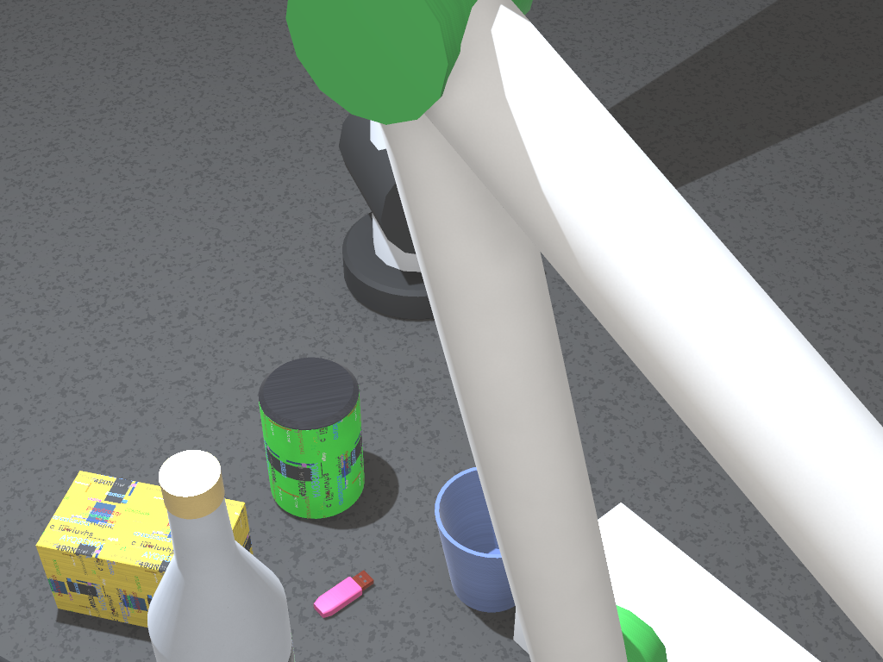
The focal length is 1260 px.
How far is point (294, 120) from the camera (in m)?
1.379
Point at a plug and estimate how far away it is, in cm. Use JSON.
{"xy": [342, 594], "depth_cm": 91.1}
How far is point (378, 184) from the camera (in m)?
1.052
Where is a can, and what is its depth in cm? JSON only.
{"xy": [312, 437], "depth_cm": 90.4}
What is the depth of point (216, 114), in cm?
138.7
